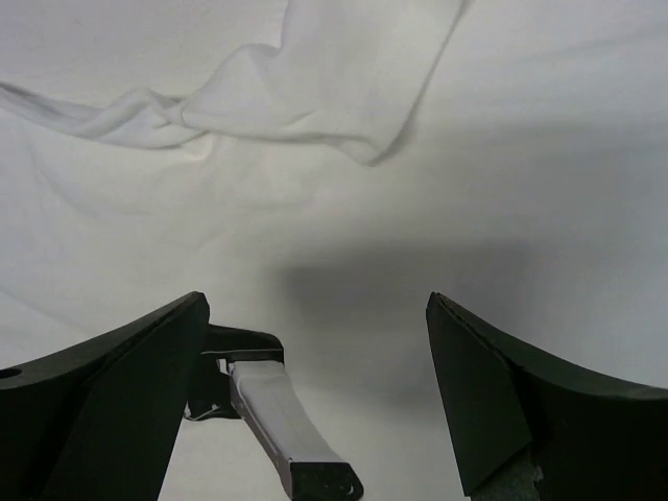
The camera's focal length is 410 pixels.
Distance from point (529, 142) to point (615, 189)?
Options: 0.24 meters | 0.07 meters | 0.13 meters | 0.04 meters
Answer: 0.04 meters
quick q: point (47, 162) farther from cam than point (437, 160)?
Options: No | Yes
Answer: Yes
What's the distance to point (508, 157) from the camera position?
Options: 1.23 meters | 0.16 meters | 0.32 meters | 0.63 meters
Answer: 0.16 meters
How far is point (577, 288) from me, looking through this camera?
Options: 0.17 meters | 0.06 meters | 0.10 meters | 0.04 meters
Answer: 0.17 meters
Camera-to-point (547, 346) range?
Options: 0.37 meters | 0.18 meters | 0.08 meters
Answer: 0.18 meters
Say the depth of point (529, 142).
Options: 0.16 meters | 0.08 meters
Answer: 0.16 meters
